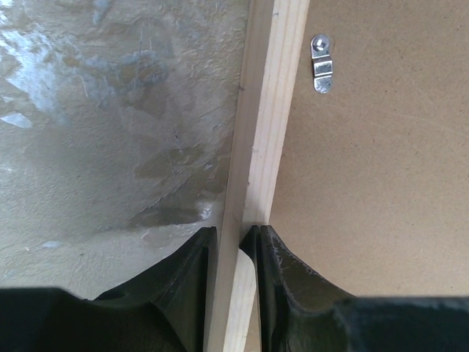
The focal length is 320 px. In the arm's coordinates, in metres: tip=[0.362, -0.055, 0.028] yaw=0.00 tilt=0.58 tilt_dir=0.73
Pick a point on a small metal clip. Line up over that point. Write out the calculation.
Small metal clip: at (320, 43)
Where the gripper would land: (233, 228)
Gap right in the image ≈ 0.045 m
Gap up in the image ≈ 0.081 m
Image right, in the arm's axes = (cos(yaw), sin(yaw)) = (cos(0.00), sin(0.00)) = (1.000, 0.000)
Image up, in the arm's axes = (-sin(yaw), cos(yaw)) = (0.000, 1.000)
Move = gap right * image right + gap up * image up = 0.045 * (1.000, 0.000) + 0.081 * (0.000, 1.000) = (0.045, 0.081) m
New position = tip + move = (0.362, -0.055) + (0.045, 0.081) = (0.407, 0.026) m
Length of the move = sqrt(0.045^2 + 0.081^2) = 0.093 m
Already lined up (within 0.02 m)? 0.093 >= 0.02, so no
